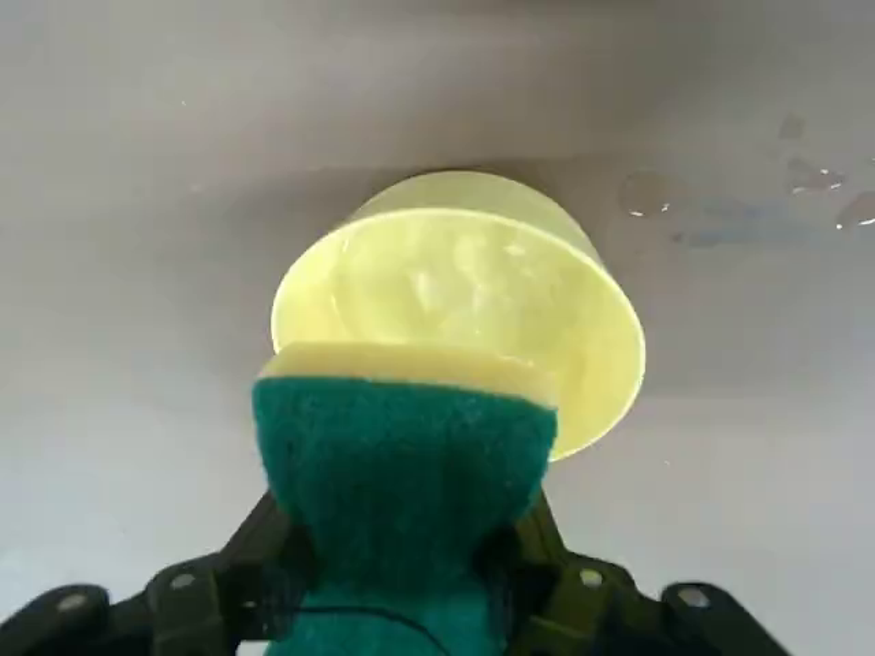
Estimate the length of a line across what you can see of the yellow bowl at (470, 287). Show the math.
Physical span ≈ 9.9 cm
Edges: (321, 237), (645, 363)
Span in pixels = √((645 - 321)² + (363 - 237)²) = 348 px
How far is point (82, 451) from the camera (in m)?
0.333
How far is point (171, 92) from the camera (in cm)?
16.6
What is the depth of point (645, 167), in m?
0.165
